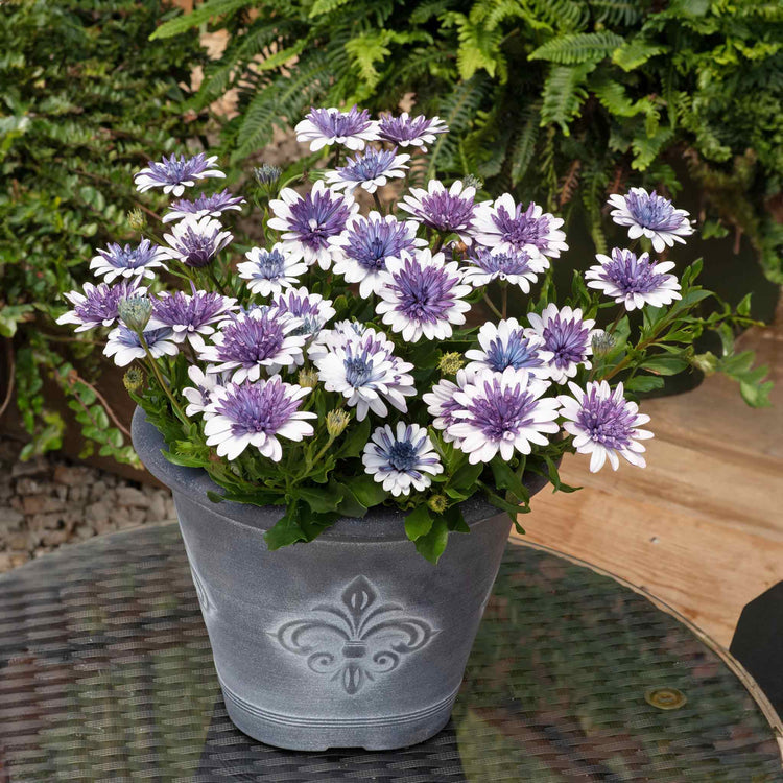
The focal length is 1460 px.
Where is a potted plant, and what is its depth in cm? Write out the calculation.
Pixel: (373, 410)
Endpoints: (237, 724), (472, 181)
Size in pixels = sqrt((472 - 237)**2 + (724 - 181)**2) = 592 px
Real size ~ 31.5 cm
Depth = focal length * real size / size in pixels = 1460 * 31.5 / 592 = 77.7 cm
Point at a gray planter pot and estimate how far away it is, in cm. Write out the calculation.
Pixel: (330, 616)
Endpoints: (136, 447), (461, 672)
Size in pixels = sqrt((461 - 136)**2 + (672 - 447)**2) = 395 px
Real size ~ 22.2 cm
Depth = focal length * real size / size in pixels = 1460 * 22.2 / 395 = 82.1 cm
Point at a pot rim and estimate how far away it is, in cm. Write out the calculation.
Pixel: (269, 516)
Endpoints: (144, 466), (542, 488)
Size in pixels = sqrt((542 - 144)**2 + (488 - 466)**2) = 399 px
Real size ~ 21.0 cm
Depth = focal length * real size / size in pixels = 1460 * 21.0 / 399 = 76.8 cm
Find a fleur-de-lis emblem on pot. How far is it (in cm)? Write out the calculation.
Pixel: (355, 637)
Endpoints: (278, 641), (434, 631)
Size in pixels = sqrt((434 - 278)**2 + (641 - 631)**2) = 156 px
Real size ~ 8.8 cm
Depth = focal length * real size / size in pixels = 1460 * 8.8 / 156 = 82.4 cm
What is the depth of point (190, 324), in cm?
73.3
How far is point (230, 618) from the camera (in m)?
0.829
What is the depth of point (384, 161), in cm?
79.0
